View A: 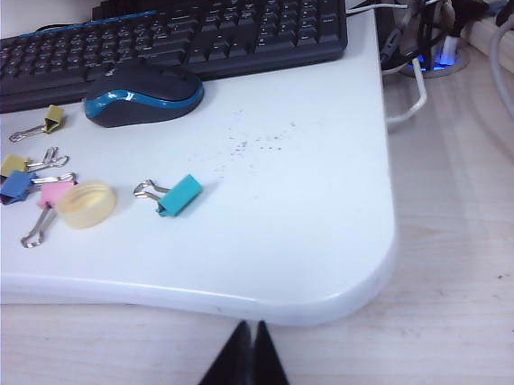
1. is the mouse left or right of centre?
Left.
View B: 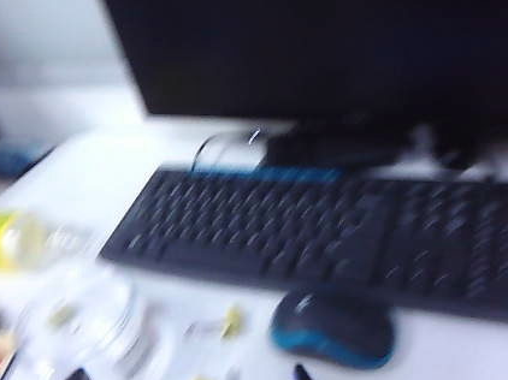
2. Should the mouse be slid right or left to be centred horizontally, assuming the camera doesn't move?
Left.
